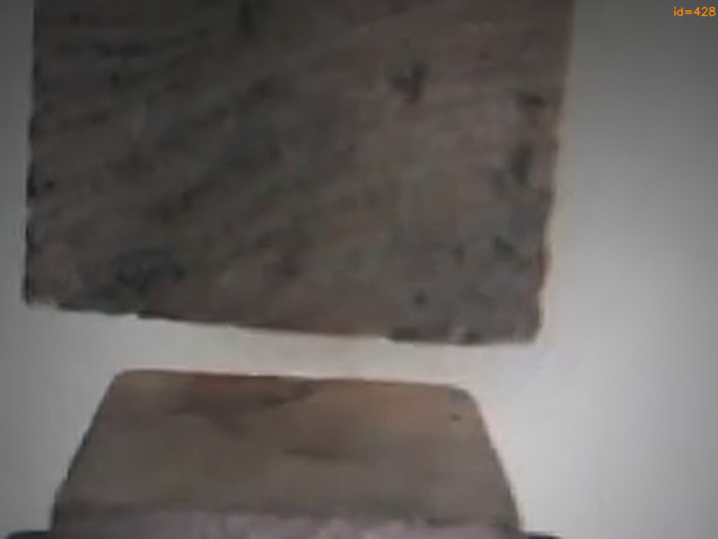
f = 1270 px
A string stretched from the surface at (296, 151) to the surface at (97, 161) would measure 0.7 inches.
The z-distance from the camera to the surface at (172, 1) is 4.5 inches.
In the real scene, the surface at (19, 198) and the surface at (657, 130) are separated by 3.3 inches, point to point.
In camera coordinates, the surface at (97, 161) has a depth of 4.5 inches.
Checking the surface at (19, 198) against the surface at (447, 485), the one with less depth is the surface at (447, 485).
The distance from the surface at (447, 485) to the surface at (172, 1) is 1.9 inches.
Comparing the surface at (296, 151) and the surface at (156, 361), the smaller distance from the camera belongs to the surface at (296, 151).
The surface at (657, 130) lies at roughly 6.5 inches from the camera.
